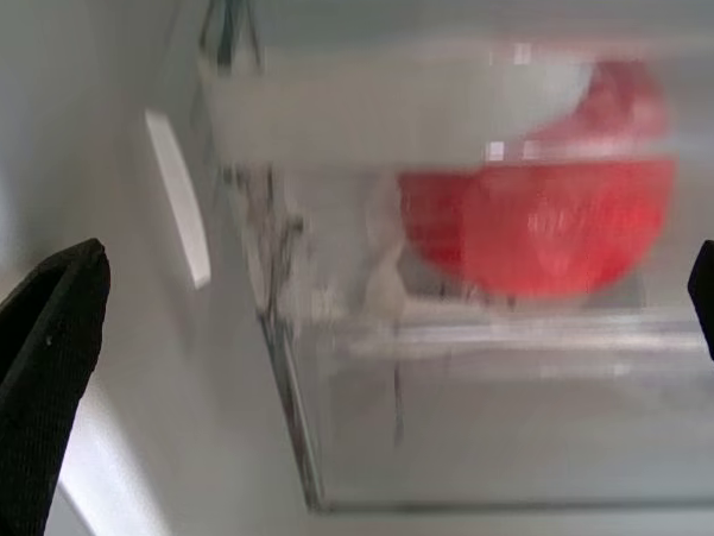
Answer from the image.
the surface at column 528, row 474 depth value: 9 in
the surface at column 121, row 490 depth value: 7 in
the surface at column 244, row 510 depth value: 8 in
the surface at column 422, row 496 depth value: 9 in
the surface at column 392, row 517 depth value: 9 in
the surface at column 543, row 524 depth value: 9 in
